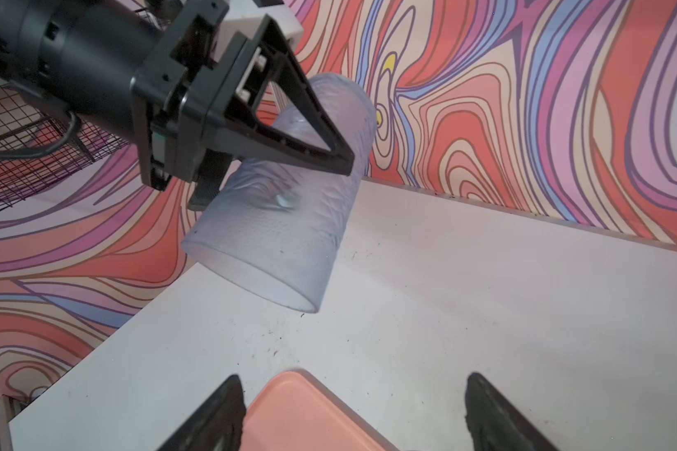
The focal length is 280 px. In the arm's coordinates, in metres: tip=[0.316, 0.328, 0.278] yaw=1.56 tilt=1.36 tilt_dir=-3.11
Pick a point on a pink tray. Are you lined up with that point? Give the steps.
Pink tray: pixel (303, 438)
Spot straight below the gripper: below the image
Error right in the image ≈ -0.104 m
Error up in the image ≈ 0.064 m
Image right, in the arm's axes = (cos(yaw), sin(yaw)) = (cos(1.56), sin(1.56)) = (0.011, 1.000)
Image up, in the arm's axes = (-sin(yaw), cos(yaw)) = (-1.000, 0.011)
Move = error right · image right + error up · image up = -0.104 · (0.011, 1.000) + 0.064 · (-1.000, 0.011) = (-0.065, -0.103) m
Goal = tip + move = (0.316, 0.328) + (-0.065, -0.103) = (0.251, 0.225) m
Length of the move = √((-0.065)² + (-0.103)²) = 0.122 m
Lined up (within 0.02 m)? 0.122 ≥ 0.02, so no
